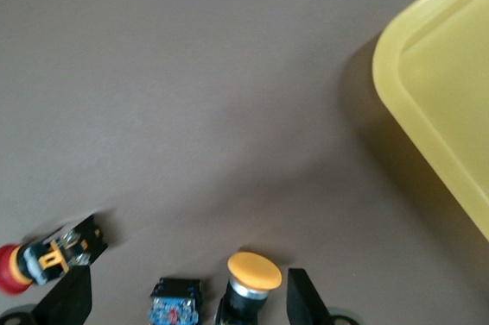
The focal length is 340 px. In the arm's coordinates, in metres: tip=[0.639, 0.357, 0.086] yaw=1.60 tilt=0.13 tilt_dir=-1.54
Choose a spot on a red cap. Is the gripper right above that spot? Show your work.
Red cap: at (5, 270)
Spot straight below the gripper: (214, 219)
Error right in the picture ≈ -0.148 m
Error up in the picture ≈ -0.031 m
Picture right, in the arm's axes = (cos(yaw), sin(yaw)) = (cos(1.60), sin(1.60)) = (-0.029, 1.000)
Picture up, in the arm's axes = (-sin(yaw), cos(yaw)) = (-1.000, -0.029)
Move = error right · picture right + error up · picture up = -0.148 · (-0.029, 1.000) + (-0.031) · (-1.000, -0.029) = (0.035, -0.147) m
New position = tip + move = (0.639, 0.357) + (0.035, -0.147) = (0.674, 0.210) m
Length of the move = √(0.035² + (-0.147)²) = 0.151 m
Lined up (within 0.02 m)? 0.151 ≥ 0.02, so no
